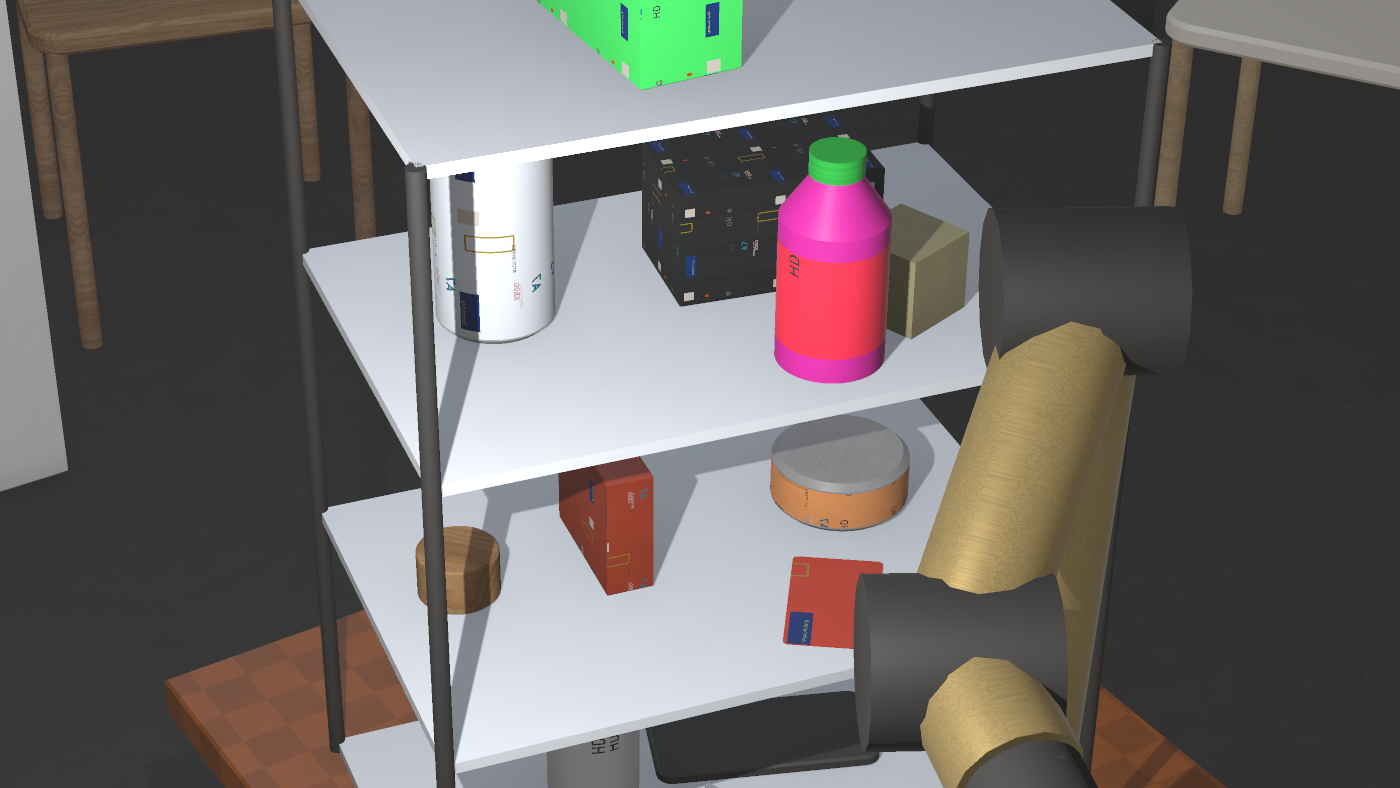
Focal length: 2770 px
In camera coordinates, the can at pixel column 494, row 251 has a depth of 1.48m.
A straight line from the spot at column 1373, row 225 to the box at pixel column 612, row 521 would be 2.66m long.
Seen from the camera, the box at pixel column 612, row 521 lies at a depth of 1.59m.
